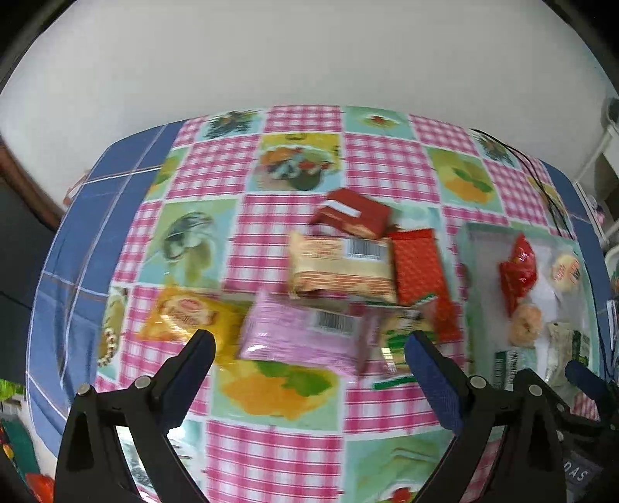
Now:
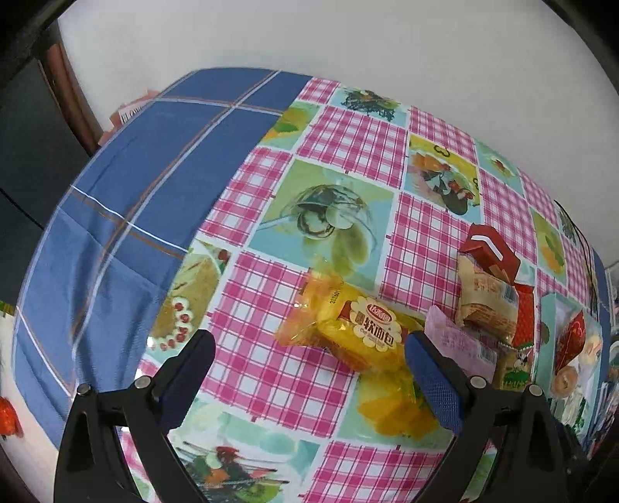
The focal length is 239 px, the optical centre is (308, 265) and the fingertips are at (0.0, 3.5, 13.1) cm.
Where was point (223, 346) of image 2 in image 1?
[130, 353]
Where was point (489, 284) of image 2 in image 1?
[317, 248]
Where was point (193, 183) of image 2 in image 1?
[108, 245]
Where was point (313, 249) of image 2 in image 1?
[173, 270]
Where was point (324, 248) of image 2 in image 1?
[180, 266]
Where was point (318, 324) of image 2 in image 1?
[152, 324]
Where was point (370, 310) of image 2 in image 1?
[181, 304]
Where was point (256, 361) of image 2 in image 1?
[148, 359]
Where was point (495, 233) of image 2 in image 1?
[350, 192]
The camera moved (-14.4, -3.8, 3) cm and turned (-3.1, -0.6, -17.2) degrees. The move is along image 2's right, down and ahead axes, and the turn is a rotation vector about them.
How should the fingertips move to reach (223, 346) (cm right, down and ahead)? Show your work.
Match in image 1: (130, 353)
Lens distortion: too large to triangulate
Estimated depth ≈ 17.0 cm
Right of the camera ≈ -6.6 cm
Down from the camera ≈ 6.3 cm
From the fingertips = (right, down, depth) - fingertips = (-6.6, 6.3, 17.0) - (0.0, 3.5, 13.1) = (-6.6, 2.8, 3.9) cm
Between the fingers? no
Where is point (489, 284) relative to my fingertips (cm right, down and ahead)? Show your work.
Match in image 1: (317, 248)
Lens distortion: too large to triangulate
Estimated depth ≈ 16.4 cm
Right of the camera ≈ 15.9 cm
Down from the camera ≈ 1.7 cm
From the fingertips = (right, down, depth) - fingertips = (15.9, 1.7, 16.4) - (0.0, 3.5, 13.1) = (15.9, -1.8, 3.3) cm
Between the fingers? no
